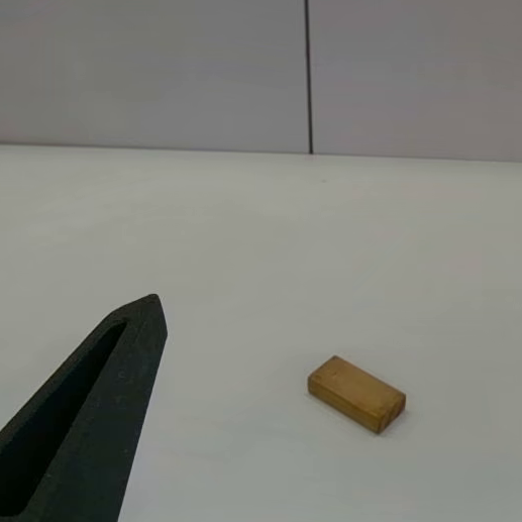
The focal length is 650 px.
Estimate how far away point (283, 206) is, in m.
0.640
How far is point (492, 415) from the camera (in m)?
0.430
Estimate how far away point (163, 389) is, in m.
0.446
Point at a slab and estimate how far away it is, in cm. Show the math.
Location: (355, 394)
Opposite edges: (316, 368), (396, 418)
Size in the image = √((396 − 316)² + (418 − 368)²) = 94 px
Physical size ≈ 6.4 cm
Distance from the camera = focal length × physical size / size in the image = 650 × 6.4 / 94 = 44.3 cm
